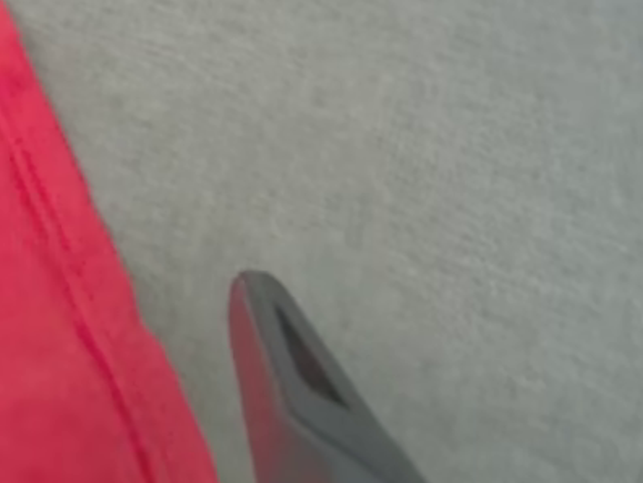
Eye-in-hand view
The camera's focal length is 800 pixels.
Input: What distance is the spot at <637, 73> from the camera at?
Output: 298 millimetres
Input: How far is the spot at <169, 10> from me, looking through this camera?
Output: 264 millimetres
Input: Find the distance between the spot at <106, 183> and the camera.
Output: 236 millimetres
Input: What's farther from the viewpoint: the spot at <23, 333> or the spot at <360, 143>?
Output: the spot at <360, 143>
